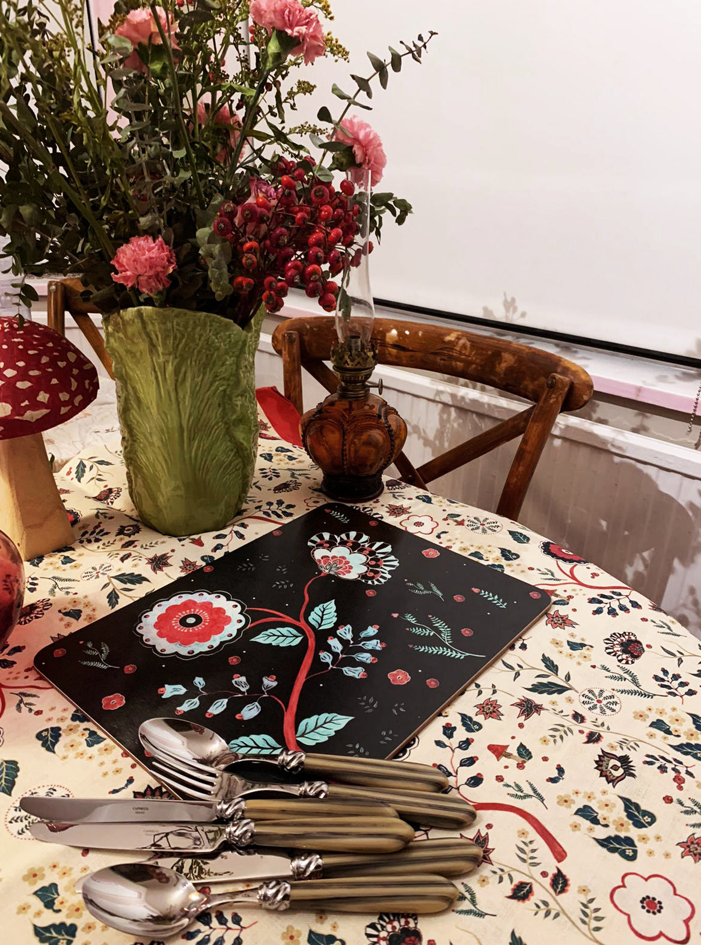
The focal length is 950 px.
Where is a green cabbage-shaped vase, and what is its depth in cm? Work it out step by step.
Location: (186, 413)
Opposite edges: (174, 309), (197, 532)
Apparent span = √((197 − 174)² + (532 − 309)²) = 224 px
Real span ≈ 18.5 cm
Distance = focal length × real span ÷ apparent span = 950 × 18.5 ÷ 224 = 78.5 cm
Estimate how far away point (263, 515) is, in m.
0.875
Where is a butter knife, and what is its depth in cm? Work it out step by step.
Location: (237, 834)
Opposite edges: (32, 834), (412, 834)
Apparent span = 412 − 32 = 380 px
Real span ≈ 20.8 cm
Distance = focal length × real span ÷ apparent span = 950 × 20.8 ÷ 380 = 52.0 cm
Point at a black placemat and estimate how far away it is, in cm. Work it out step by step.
Location: (299, 640)
Opposite edges: (42, 674), (549, 602)
Apparent span = √((549 − 42)² + (674 − 602)²) = 512 px
Real span ≈ 36.6 cm
Distance = focal length × real span ÷ apparent span = 950 × 36.6 ÷ 512 = 67.9 cm
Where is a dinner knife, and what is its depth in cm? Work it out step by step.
Location: (323, 865)
Opposite edges: (77, 880), (480, 857)
Apparent span = √((480 − 77)² + (880 − 857)²) = 404 px
Real span ≈ 21.6 cm
Distance = focal length × real span ÷ apparent span = 950 × 21.6 ÷ 404 = 50.8 cm
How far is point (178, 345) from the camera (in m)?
0.744
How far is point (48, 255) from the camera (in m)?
0.720
